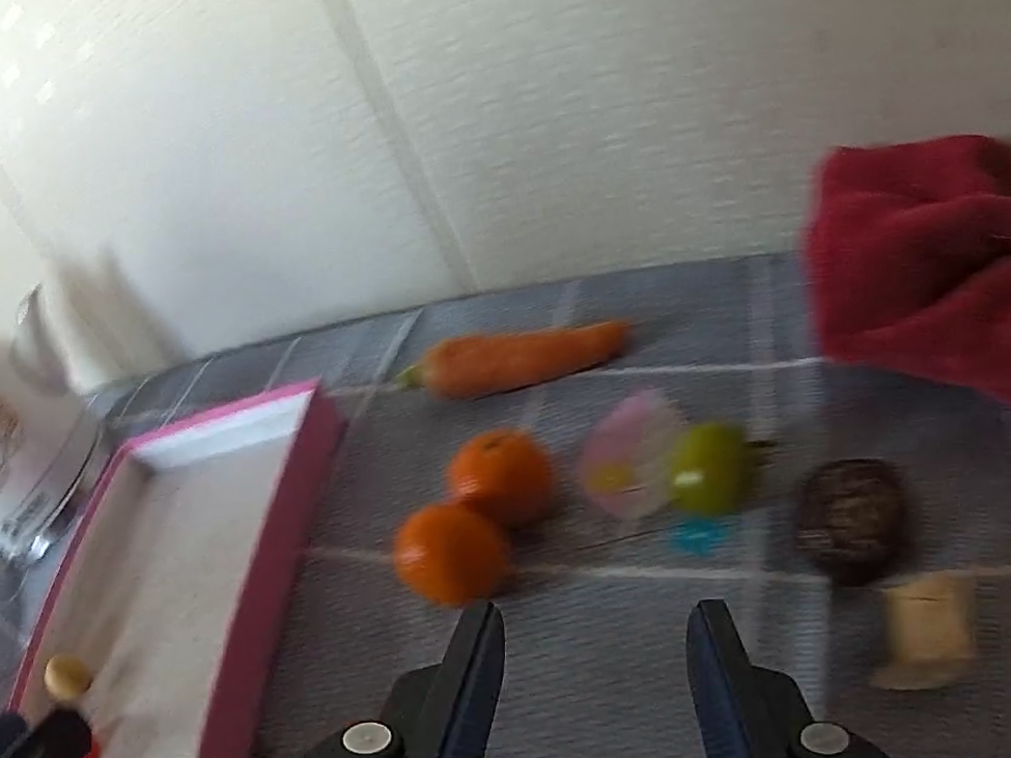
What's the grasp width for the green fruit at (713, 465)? 0.029 m
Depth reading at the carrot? 0.293 m
